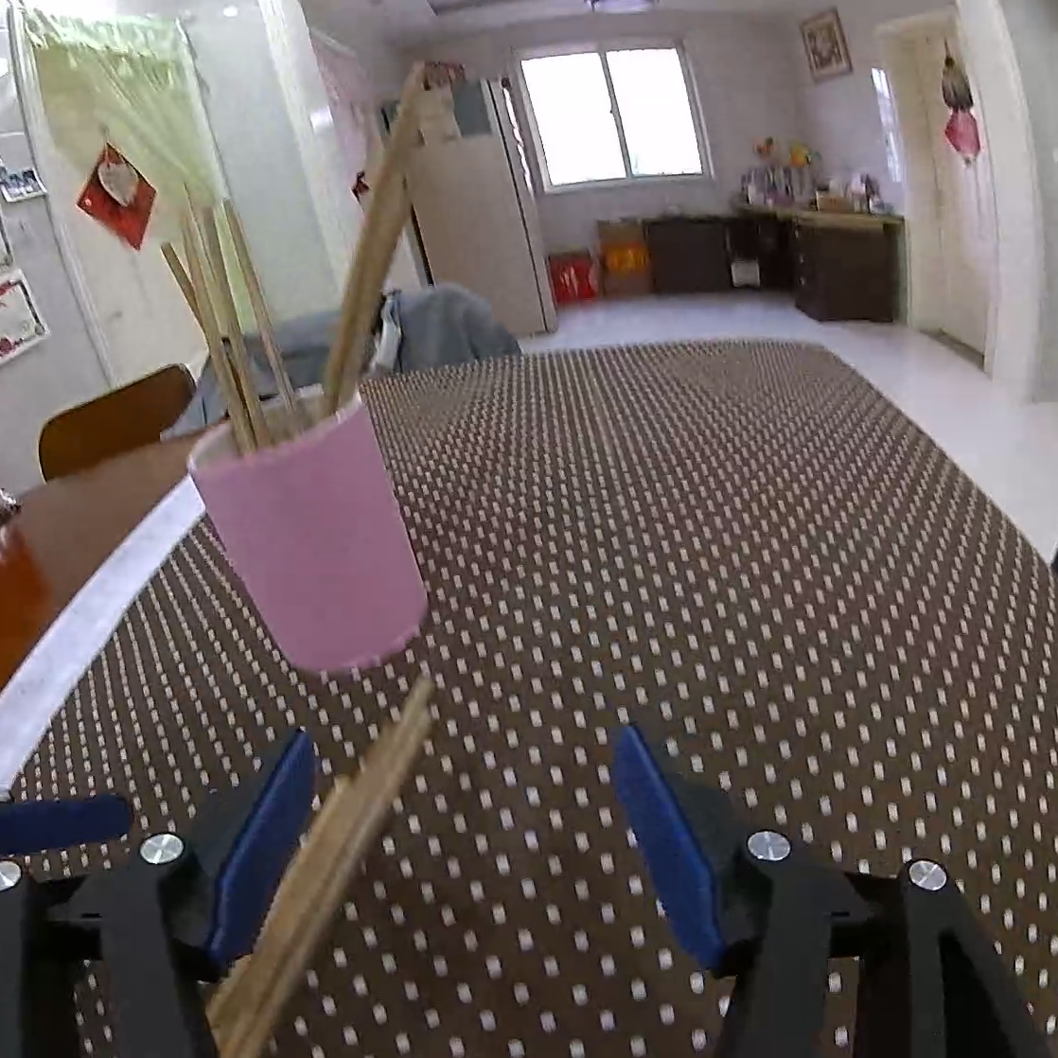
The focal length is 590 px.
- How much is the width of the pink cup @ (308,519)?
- roughly 7.9 cm
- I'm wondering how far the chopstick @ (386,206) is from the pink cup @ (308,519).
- roughly 12.6 cm
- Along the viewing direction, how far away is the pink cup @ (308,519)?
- roughly 22.6 cm
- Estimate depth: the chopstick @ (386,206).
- roughly 18.5 cm
